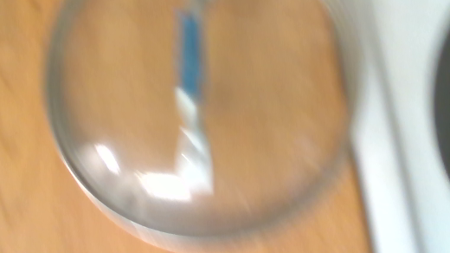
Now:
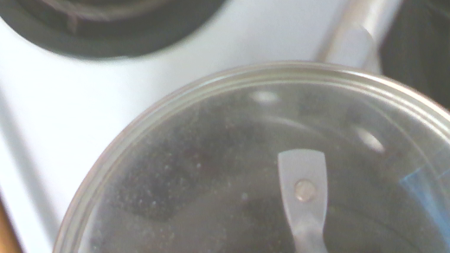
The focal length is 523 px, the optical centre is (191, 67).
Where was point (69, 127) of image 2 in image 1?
out of view
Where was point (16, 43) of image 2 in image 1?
out of view
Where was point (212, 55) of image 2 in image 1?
out of view
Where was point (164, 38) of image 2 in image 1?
out of view
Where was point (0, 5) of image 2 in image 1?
out of view
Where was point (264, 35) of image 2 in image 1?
out of view
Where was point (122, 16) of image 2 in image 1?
out of view
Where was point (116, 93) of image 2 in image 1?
out of view
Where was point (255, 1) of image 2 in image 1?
out of view
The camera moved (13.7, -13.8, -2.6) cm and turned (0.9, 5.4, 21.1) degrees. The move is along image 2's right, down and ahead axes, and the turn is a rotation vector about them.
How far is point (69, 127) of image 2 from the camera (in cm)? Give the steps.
Same point in image 1: out of view, so can't triangulate
Depth by eye ≈ 32.5 cm
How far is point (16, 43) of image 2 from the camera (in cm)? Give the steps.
Same point in image 1: out of view, so can't triangulate
Depth by eye ≈ 33.4 cm
